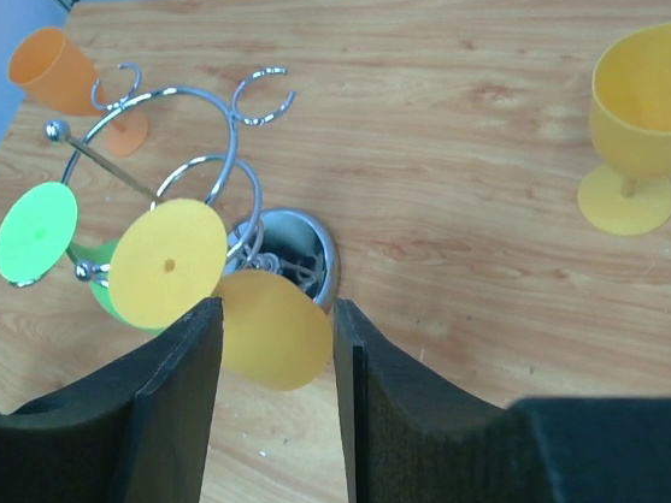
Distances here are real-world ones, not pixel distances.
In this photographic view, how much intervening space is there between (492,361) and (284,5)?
1.755ft

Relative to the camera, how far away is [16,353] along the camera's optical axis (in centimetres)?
62.4

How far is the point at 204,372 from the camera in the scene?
0.116 metres

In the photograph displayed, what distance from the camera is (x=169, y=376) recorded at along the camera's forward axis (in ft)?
0.283

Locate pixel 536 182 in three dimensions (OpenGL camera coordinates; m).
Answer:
(0.189, 0.066, -0.501)

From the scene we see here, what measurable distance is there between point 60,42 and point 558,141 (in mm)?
561

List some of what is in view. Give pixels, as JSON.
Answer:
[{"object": "orange-yellow glass", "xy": [274, 330]}]

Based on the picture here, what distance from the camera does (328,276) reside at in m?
0.511

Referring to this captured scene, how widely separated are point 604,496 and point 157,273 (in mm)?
269

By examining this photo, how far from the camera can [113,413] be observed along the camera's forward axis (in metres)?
0.066

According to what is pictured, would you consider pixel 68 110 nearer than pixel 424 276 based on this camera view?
No

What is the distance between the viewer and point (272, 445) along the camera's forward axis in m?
0.486

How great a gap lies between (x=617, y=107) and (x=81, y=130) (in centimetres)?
68.6

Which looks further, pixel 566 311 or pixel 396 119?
pixel 396 119

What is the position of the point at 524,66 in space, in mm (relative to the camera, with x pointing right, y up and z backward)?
(196, 193, -550)

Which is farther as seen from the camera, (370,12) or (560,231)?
(370,12)

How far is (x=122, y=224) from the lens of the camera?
646mm

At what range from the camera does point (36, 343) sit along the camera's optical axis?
2.035 feet
